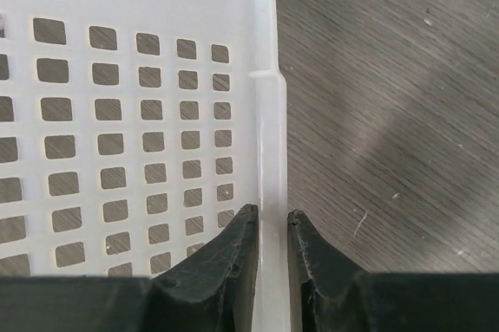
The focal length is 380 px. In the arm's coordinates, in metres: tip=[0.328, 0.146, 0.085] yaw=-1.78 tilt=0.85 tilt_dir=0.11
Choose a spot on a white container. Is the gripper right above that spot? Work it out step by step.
White container: at (48, 176)
Going straight down, the gripper lands at: (273, 215)
Offset right in the image: about -0.070 m
Offset up in the image: about 0.017 m
Image right, in the arm's axes = (cos(yaw), sin(yaw)) = (cos(-1.78), sin(-1.78)) = (-0.208, -0.978)
Image up, in the arm's axes = (-sin(yaw), cos(yaw)) = (0.978, -0.208)
Move = offset right * image right + offset up * image up = -0.070 * (-0.208, -0.978) + 0.017 * (0.978, -0.208) = (0.031, 0.065) m
Goal = tip + move = (0.328, 0.146) + (0.031, 0.065) = (0.359, 0.211) m
Distance to move = sqrt(0.031^2 + 0.065^2) = 0.072 m
Lined up (within 0.02 m)? 0.072 >= 0.02, so no
